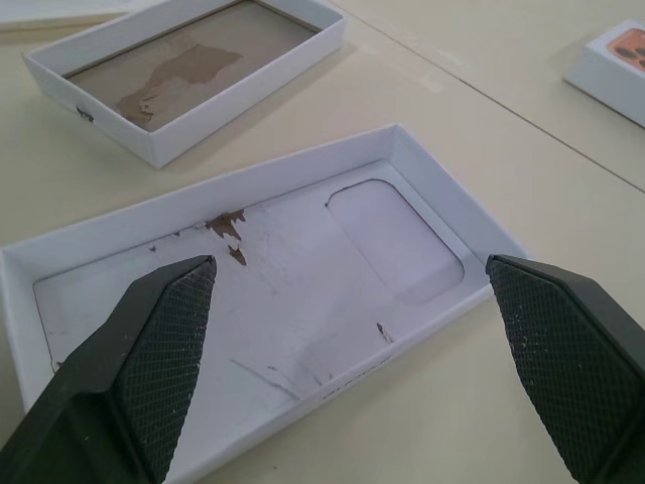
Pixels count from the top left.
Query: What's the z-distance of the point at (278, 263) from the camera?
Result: 18.3 centimeters.
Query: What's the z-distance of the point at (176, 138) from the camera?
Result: 20.1 centimeters.
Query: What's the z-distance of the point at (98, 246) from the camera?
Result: 16.4 centimeters.
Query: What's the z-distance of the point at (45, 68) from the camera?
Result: 20.8 centimeters.
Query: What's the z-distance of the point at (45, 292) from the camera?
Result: 15.6 centimeters.
